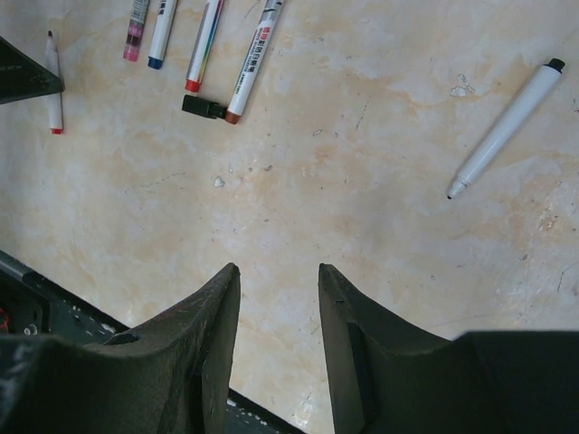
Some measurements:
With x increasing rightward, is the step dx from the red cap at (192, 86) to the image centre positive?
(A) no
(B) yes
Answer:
(B)
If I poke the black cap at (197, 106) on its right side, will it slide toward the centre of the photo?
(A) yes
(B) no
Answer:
(B)
